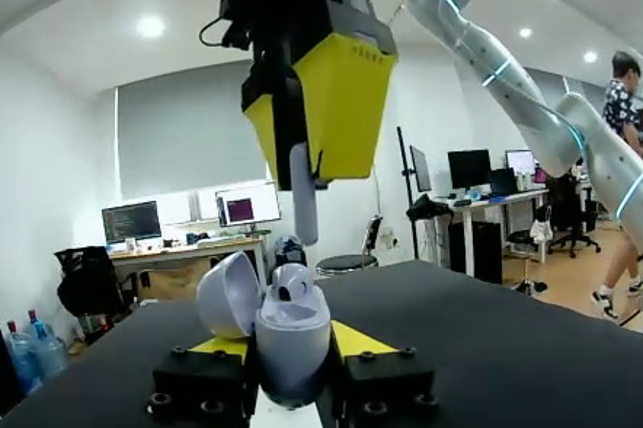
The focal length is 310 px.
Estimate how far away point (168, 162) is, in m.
2.794
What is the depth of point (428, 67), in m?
2.841
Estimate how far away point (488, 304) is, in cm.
35.3
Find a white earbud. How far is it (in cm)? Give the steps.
Position in the image: (303, 204)
Edge pixels: (299, 143), (308, 244)
Size in the image = sqrt((308 - 299)**2 + (244 - 143)**2) = 101 px
Actual size ~ 3.1 cm
Depth = focal length * actual size / size in the image = 310 * 3.1 / 101 = 9.5 cm
